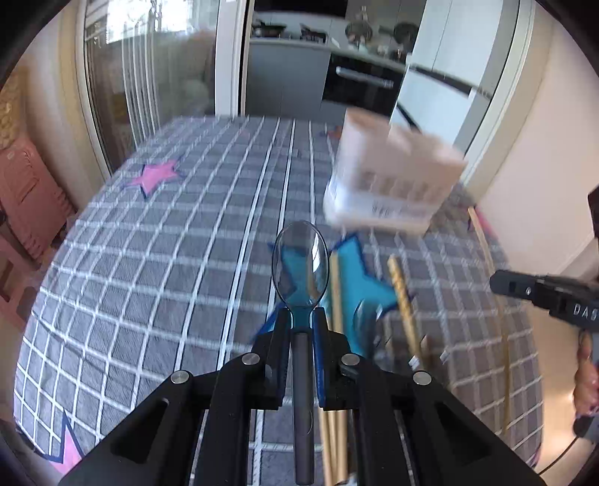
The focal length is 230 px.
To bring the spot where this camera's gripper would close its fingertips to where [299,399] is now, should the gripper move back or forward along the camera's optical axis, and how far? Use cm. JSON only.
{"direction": "back", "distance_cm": 4.6}

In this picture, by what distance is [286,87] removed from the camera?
5.048ft

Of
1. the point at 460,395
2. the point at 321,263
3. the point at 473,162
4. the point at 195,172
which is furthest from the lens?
the point at 473,162

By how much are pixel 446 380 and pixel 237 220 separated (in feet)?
1.004

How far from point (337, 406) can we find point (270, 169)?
1.152 feet

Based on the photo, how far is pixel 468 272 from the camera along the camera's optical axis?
0.278 meters

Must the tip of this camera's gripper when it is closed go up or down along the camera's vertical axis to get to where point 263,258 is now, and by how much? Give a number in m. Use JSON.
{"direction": "up", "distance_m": 0.032}

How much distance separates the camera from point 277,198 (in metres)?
0.309

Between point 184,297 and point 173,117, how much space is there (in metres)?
0.698

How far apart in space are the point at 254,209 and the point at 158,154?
272 mm

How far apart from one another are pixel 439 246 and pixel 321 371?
0.302 metres

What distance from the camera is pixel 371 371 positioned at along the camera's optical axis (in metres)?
0.071

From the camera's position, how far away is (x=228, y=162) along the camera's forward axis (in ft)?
1.160

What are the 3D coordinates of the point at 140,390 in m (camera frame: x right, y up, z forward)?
(-0.143, -0.120, 0.141)

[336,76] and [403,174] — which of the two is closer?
[403,174]

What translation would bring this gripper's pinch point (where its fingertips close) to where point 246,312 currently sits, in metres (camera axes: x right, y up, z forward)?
(-0.052, -0.018, 0.076)

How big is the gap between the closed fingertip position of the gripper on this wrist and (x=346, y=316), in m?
0.101

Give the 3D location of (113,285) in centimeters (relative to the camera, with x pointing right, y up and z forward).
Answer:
(-21.2, -3.3, 19.5)

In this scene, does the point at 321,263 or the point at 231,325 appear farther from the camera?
the point at 231,325

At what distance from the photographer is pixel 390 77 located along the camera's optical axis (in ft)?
4.358

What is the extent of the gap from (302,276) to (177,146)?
0.424 meters

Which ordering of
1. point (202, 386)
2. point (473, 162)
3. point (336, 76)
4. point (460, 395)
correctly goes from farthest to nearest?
point (336, 76)
point (473, 162)
point (460, 395)
point (202, 386)

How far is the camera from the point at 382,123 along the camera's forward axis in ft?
0.776

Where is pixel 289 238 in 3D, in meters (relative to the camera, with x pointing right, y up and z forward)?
(-0.008, 0.010, 0.137)

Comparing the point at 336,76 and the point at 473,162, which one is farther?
the point at 336,76

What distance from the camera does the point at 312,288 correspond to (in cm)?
12.6

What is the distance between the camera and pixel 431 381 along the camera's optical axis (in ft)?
0.205
